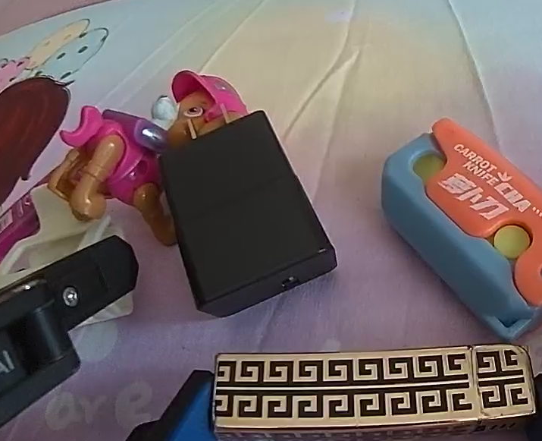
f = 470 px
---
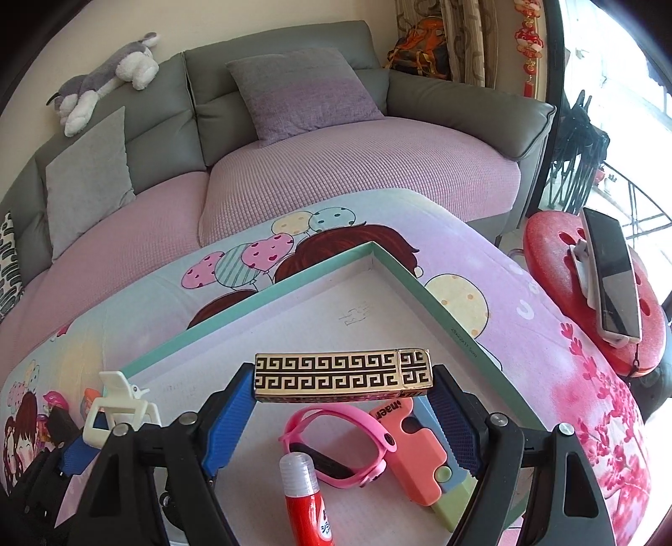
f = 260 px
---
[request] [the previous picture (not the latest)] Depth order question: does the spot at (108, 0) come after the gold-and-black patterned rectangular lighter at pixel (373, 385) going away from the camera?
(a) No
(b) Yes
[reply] (b)
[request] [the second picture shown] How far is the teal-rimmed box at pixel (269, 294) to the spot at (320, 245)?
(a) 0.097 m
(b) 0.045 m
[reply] (a)
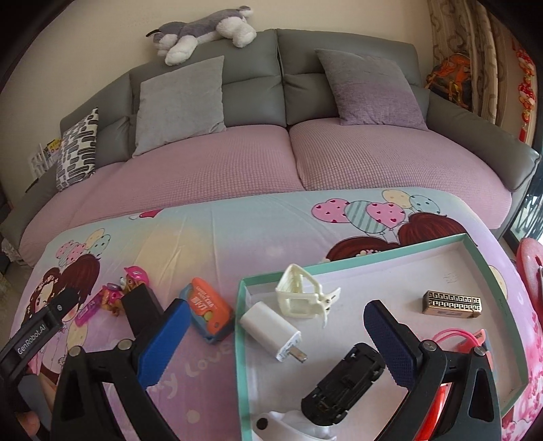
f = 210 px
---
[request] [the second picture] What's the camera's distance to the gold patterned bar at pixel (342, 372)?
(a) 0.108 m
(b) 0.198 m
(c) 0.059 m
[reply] (a)
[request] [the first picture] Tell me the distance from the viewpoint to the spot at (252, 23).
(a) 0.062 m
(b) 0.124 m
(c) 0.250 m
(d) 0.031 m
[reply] (c)
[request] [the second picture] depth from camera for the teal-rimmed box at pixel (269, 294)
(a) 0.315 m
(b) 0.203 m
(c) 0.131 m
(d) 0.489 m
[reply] (b)
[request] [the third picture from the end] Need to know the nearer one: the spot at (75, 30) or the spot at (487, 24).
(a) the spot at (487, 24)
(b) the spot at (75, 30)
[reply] (a)
